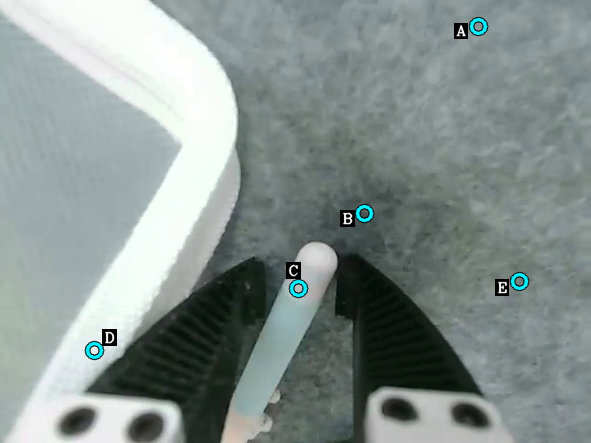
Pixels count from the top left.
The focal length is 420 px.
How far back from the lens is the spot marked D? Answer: about 0.094 m
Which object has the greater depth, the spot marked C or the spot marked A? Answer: the spot marked C
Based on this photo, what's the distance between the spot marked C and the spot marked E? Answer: about 0.063 m
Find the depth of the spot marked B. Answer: about 0.109 m
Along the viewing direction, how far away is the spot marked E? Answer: about 0.119 m
